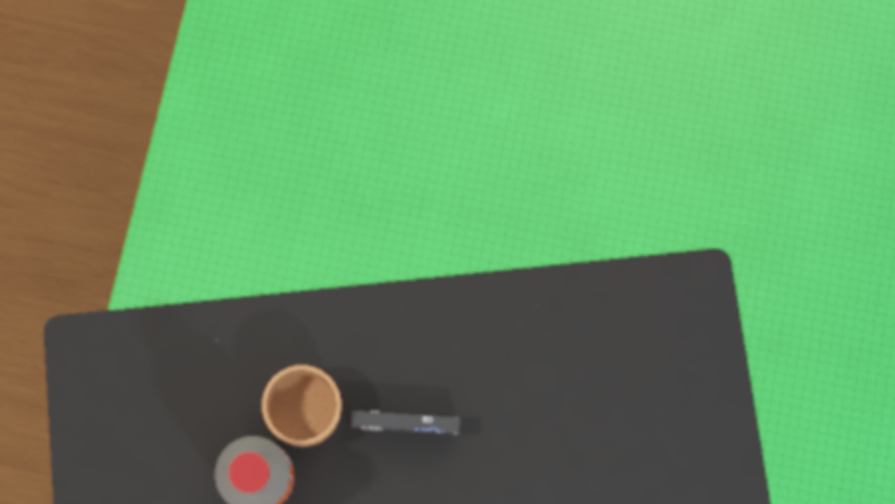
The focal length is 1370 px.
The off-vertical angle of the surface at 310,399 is 90 degrees.
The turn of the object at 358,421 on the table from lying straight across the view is 3 degrees.
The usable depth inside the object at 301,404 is 4.4 cm.
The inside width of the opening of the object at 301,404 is 5.8 cm.
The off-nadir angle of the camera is 12 degrees.
